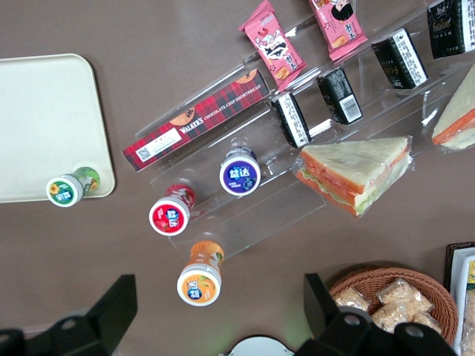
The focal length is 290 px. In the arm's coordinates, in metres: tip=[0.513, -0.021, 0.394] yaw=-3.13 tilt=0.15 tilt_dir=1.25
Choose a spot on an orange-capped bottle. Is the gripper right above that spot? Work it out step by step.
Orange-capped bottle: at (201, 278)
Going straight down, the gripper lands at: (242, 170)
Gap right in the image ≈ -0.051 m
Gap up in the image ≈ -0.123 m
Image right, in the arm's axes = (cos(yaw), sin(yaw)) = (cos(-3.13), sin(-3.13)) = (-1.000, -0.012)
Image up, in the arm's axes = (-sin(yaw), cos(yaw)) = (0.012, -1.000)
Move = gap right × image right + gap up × image up = -0.051 × (-1.000, -0.012) + (-0.123) × (0.012, -1.000) = (0.050, 0.124) m
Target = tip + move = (0.513, -0.021) + (0.050, 0.124) = (0.563, 0.103) m
Length of the move = √(0.050² + 0.124²) = 0.134 m
Lined up (within 0.02 m)? 0.134 ≥ 0.02, so no
